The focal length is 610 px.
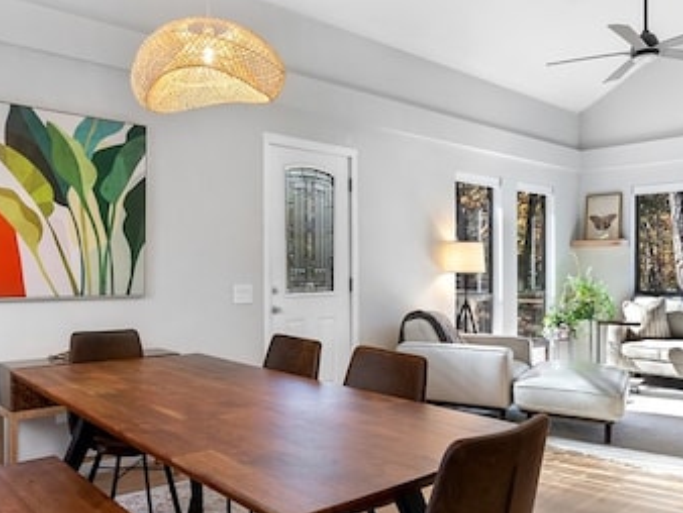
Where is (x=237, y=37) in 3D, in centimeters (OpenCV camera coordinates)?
(-38, -78, 217)

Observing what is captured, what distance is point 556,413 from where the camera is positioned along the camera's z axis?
433 centimetres

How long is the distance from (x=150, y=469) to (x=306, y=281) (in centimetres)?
179

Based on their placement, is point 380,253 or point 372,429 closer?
point 372,429

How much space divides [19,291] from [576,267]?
6512 mm

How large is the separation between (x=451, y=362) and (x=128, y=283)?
7.62ft

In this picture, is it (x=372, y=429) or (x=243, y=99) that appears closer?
(x=372, y=429)

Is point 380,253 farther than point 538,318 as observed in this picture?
No

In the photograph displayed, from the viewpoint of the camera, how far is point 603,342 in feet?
22.3

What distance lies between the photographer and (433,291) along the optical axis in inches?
226

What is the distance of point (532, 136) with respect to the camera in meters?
7.00

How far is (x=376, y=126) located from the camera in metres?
5.17

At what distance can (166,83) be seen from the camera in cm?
245

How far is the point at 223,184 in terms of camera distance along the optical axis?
13.3 feet

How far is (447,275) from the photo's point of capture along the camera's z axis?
5887 mm

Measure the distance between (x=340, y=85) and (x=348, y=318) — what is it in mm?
1833

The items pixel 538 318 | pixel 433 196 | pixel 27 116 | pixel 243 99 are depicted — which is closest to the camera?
pixel 243 99

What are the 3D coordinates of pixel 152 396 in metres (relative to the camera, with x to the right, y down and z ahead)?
(-0.65, 0.48, 2.01)

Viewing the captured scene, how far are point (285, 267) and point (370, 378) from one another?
217 centimetres

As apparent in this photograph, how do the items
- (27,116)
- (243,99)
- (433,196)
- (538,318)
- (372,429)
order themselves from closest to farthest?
(372,429), (243,99), (27,116), (433,196), (538,318)

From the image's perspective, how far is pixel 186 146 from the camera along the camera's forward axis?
3856 mm

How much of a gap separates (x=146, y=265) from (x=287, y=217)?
1.21 meters

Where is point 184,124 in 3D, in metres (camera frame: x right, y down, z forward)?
(-1.01, -0.84, 3.84)
